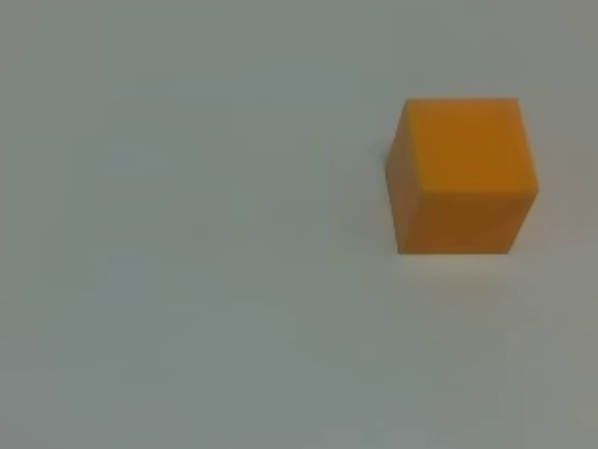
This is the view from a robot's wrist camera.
Query: Depth estimate for pixel (543, 380), please. I need it in centimetres. Reply in plain English.
Result: Close to 39.7 cm.
Query: Could you estimate how far the orange block at (461, 175) is from the camera, in centimetres? Reply in plain English.
Result: Somewhere near 39.4 cm.
Query: Please give distance of the orange block at (461, 175) from pixel (291, 14). I need it in centimetres. Reply in plain English.
Result: approx 12.2 cm
Query: Measure how far pixel (453, 14) and pixel (543, 380) are from each other. I need it in centimetres. Reply in plain English.
Result: ~16.5 cm
Query: how far is pixel (114, 62) from pixel (414, 122) in real life
I need it in centimetres. Reply in plain English.
Result: It comes to 12.1 cm.
Query: Judging by depth only, is pixel (291, 14) nearer to the viewer than pixel (414, 122)?
Result: No
Query: Compute the depth of pixel (559, 444) in camera coordinates. I need it in centimetres. Reply in plain English.
Result: Looks like 38.4 cm.
